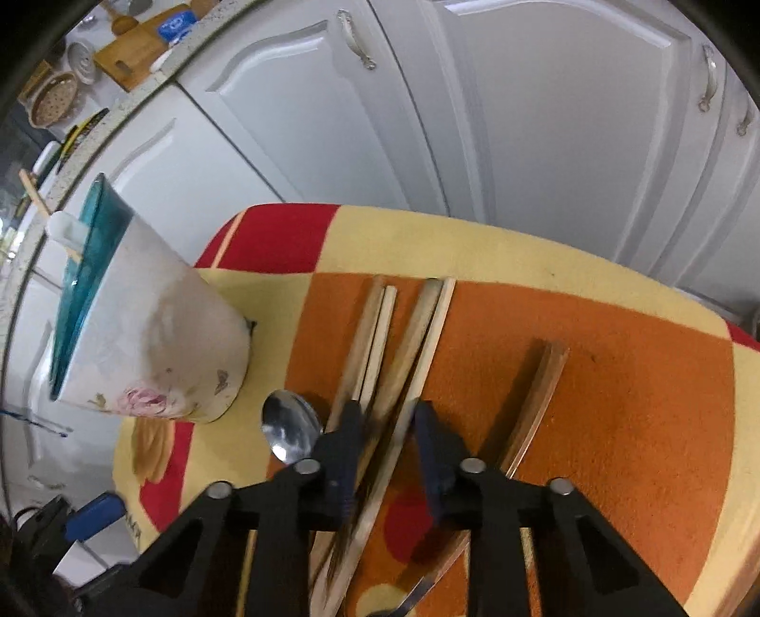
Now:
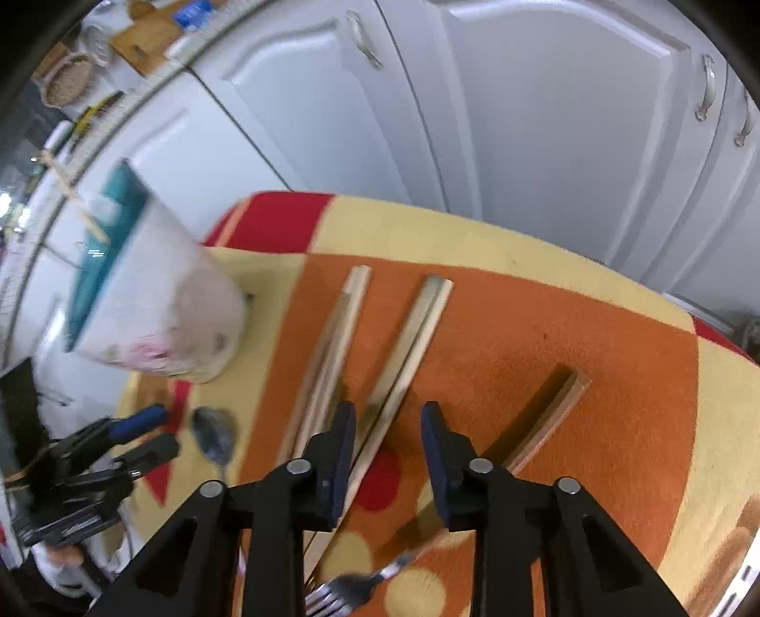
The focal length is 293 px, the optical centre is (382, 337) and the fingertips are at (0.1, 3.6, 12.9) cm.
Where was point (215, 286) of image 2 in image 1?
[211, 313]
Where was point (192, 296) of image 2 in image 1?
[186, 326]
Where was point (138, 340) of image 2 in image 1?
[129, 386]
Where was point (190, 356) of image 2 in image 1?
[189, 399]
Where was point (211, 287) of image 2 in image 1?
[207, 315]
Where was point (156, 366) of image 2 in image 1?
[153, 411]
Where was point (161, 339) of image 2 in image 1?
[154, 382]
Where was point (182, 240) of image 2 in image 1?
[170, 263]
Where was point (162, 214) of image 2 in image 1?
[143, 236]
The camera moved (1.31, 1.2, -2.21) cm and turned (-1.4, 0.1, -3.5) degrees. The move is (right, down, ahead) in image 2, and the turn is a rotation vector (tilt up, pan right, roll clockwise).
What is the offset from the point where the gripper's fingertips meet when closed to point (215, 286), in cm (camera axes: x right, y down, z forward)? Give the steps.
Same point in image 1: (211, 313)
Lens distortion: too large to triangulate
Estimated depth ~ 17.1 cm
Right of the camera ~ -11.2 cm
Down from the camera ~ -3.4 cm
Offset = (right, down, depth) - fingertips = (-11.2, -3.4, 17.1) - (0.1, 3.6, 12.9) = (-11.3, -7.0, 4.2) cm
Between the fingers? no
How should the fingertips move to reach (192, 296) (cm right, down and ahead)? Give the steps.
Same point in image 1: (186, 326)
Lens distortion: too large to triangulate
Estimated depth ~ 15.0 cm
Right of the camera ~ -11.6 cm
Down from the camera ~ -2.5 cm
Offset = (right, down, depth) - fingertips = (-11.6, -2.5, 15.0) - (0.1, 3.6, 12.9) = (-11.7, -6.1, 2.1) cm
Between the fingers? no
